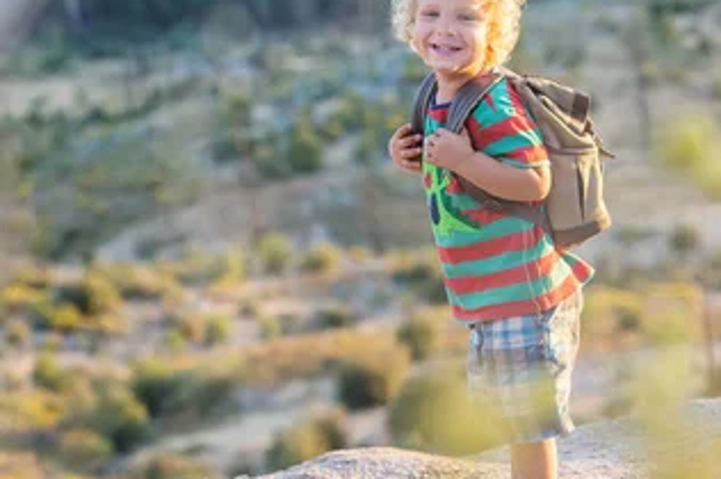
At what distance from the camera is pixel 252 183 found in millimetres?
30981

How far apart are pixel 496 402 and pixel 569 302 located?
0.32 meters

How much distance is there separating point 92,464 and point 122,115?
2169 centimetres

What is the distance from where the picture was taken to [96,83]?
143 feet

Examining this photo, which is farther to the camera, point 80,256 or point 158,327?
point 80,256

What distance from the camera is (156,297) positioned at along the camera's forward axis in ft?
82.1

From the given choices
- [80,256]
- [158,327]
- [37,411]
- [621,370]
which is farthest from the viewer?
[80,256]

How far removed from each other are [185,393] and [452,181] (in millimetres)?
14597

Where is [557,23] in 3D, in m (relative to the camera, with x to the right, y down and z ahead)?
(4.24, -4.64, 39.47)

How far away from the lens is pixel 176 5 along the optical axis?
48909mm

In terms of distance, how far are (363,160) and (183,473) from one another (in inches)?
610

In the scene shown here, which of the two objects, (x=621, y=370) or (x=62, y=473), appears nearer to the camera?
(x=621, y=370)

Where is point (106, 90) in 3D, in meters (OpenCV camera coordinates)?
(-5.92, -3.48, 42.63)

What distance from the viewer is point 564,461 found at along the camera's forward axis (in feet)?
18.4

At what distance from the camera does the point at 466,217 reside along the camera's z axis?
428 centimetres

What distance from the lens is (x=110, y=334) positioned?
2341 centimetres

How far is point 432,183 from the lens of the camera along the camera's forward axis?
4.35m

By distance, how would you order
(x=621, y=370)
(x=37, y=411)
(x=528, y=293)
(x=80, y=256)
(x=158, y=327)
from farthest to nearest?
(x=80, y=256), (x=158, y=327), (x=37, y=411), (x=528, y=293), (x=621, y=370)

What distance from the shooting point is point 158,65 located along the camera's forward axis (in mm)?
43998

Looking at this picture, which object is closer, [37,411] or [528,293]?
[528,293]

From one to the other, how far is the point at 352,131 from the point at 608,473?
2812 cm

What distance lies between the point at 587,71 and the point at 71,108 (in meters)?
11.9

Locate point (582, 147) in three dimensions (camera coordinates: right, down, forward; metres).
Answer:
(0.52, -0.22, 4.30)
